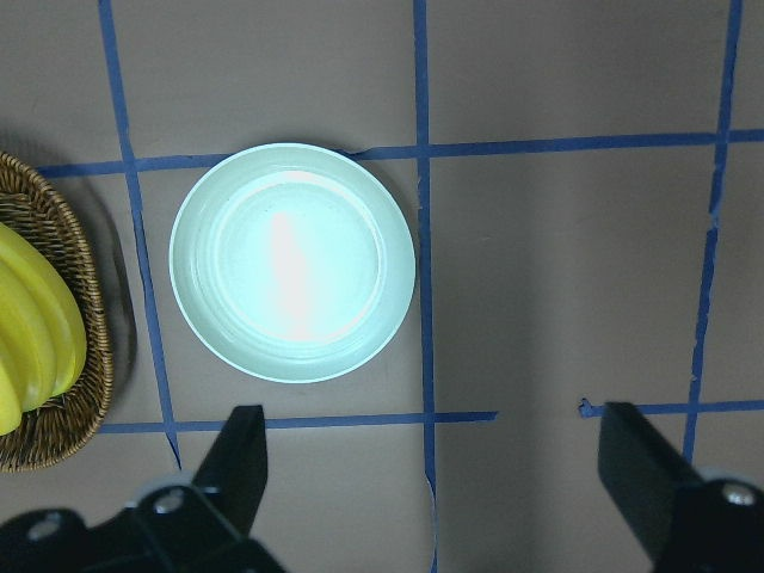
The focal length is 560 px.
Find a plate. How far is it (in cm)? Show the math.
Location: (293, 265)
Opposite edges: (170, 263), (414, 263)
Span in pixels = 414 - 170 = 244 px
Real span ~ 19.7 cm
Depth = focal length * real span / span in pixels = 560 * 19.7 / 244 = 45.2 cm
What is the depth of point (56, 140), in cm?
44.7
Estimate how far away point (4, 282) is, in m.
0.407
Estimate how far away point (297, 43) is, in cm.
42.7
